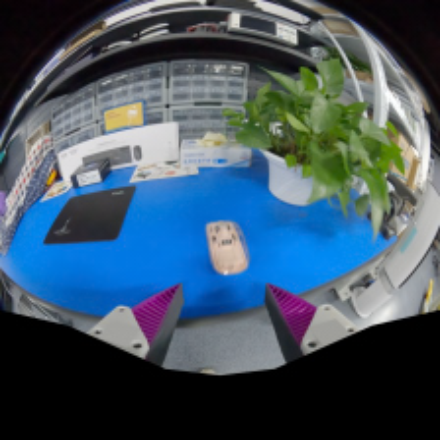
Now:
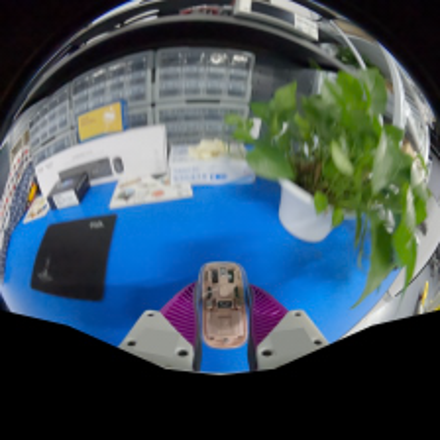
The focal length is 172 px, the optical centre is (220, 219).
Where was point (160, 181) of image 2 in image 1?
[172, 165]
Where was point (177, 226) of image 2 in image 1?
[185, 192]
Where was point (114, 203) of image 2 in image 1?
[134, 179]
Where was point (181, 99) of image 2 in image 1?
[190, 101]
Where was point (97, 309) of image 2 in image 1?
[110, 247]
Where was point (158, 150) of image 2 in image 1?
[171, 141]
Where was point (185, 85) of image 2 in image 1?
[193, 90]
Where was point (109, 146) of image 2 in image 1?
[130, 137]
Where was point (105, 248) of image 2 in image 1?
[125, 206]
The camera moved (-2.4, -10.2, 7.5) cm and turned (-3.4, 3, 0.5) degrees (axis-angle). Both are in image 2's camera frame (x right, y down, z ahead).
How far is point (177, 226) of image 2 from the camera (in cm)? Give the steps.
Match in image 1: (185, 192)
Lens distortion: small
Corrected for the turn = (185, 192) rotated by (3.4, -3, -0.5) degrees = (175, 181)
Shift in y = 181 − 226 = -45 px
Pixels from centre = 181 − 219 = -38 px
Depth = (focal length × move down − pixels from centre × move ahead) / shift = (172 × (-10.2) − (-38) × 7.5) / (-45) = (-1754.4 − (-285)) / (-45) = -1469.4 / (-45) = 32.7 cm
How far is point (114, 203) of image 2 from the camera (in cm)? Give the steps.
Match in image 1: (134, 179)
Lens distortion: too large to triangulate
Depth ≈ 36.3 cm
